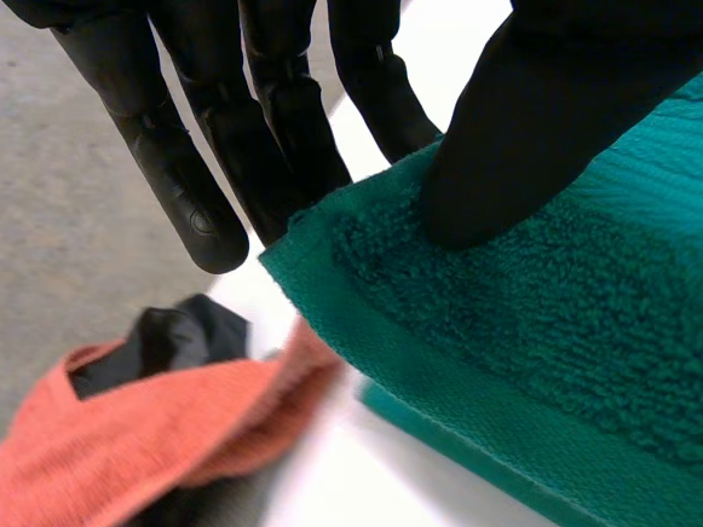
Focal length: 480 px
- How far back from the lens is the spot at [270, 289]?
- 46 cm.
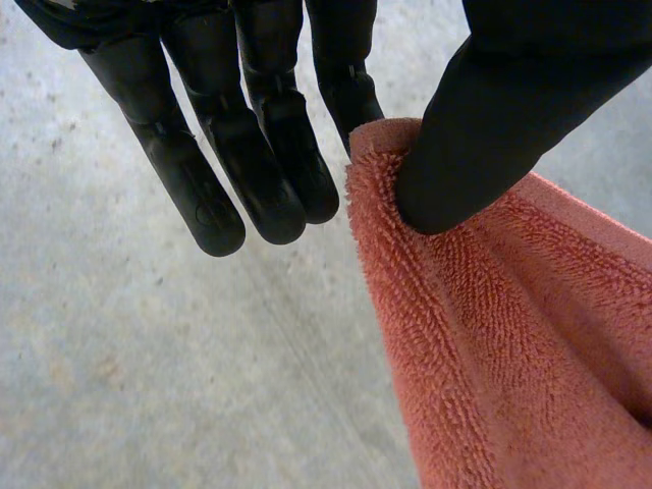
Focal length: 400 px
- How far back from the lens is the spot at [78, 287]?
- 59 cm.
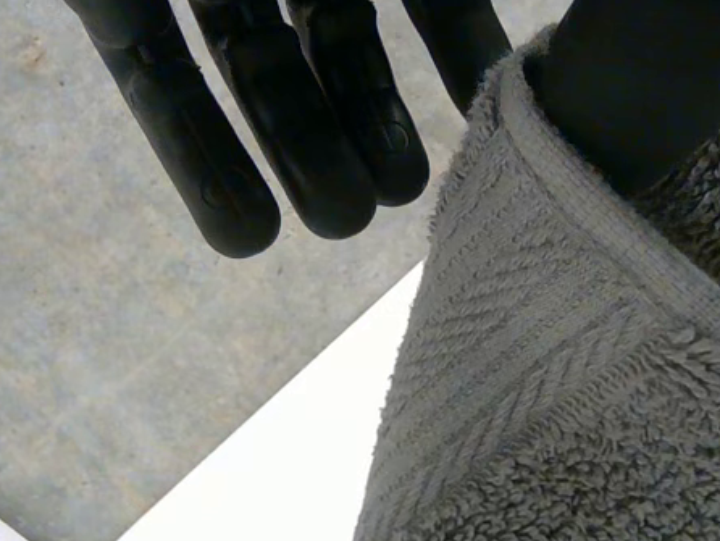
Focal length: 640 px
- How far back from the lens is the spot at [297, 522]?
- 47 cm.
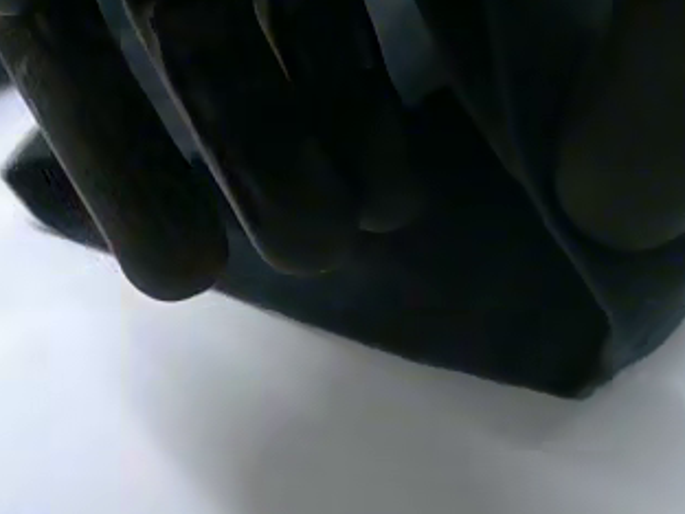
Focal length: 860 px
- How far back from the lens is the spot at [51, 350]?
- 26 cm.
